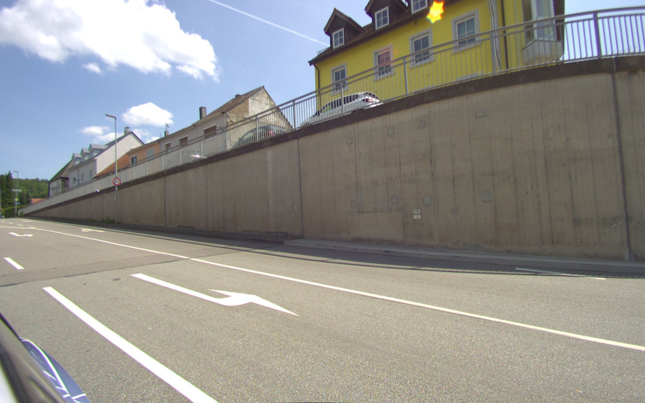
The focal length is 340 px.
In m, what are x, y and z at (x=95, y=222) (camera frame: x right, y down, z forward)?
(-19.98, 1.91, 30.12)

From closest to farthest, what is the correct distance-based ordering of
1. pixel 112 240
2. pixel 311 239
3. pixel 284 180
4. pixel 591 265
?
pixel 591 265 < pixel 311 239 < pixel 284 180 < pixel 112 240

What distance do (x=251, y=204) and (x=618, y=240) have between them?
41.0 feet

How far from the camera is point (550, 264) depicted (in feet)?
24.5

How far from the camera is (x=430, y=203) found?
9803 millimetres

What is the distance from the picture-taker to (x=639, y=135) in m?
8.09

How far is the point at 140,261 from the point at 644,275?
460 inches

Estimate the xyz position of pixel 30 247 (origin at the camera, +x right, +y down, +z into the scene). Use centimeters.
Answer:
(-1132, 181, 1323)

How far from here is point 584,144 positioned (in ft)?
27.3

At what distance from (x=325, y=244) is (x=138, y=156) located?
38677 mm

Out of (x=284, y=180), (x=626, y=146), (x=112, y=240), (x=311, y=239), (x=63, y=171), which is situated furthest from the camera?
(x=63, y=171)

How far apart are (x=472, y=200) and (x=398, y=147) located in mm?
2710

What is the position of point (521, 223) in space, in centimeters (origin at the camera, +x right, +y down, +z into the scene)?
(528, 58, 868)

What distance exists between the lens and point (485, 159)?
9082 millimetres

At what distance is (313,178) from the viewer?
12.7 metres

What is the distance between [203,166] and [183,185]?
8.45 ft

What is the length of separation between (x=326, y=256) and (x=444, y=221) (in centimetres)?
352

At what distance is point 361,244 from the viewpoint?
11.1 metres

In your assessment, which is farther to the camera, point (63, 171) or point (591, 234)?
point (63, 171)

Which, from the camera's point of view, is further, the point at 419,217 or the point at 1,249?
the point at 1,249

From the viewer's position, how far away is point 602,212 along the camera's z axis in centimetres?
812

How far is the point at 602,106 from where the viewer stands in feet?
27.2

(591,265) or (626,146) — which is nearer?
(591,265)
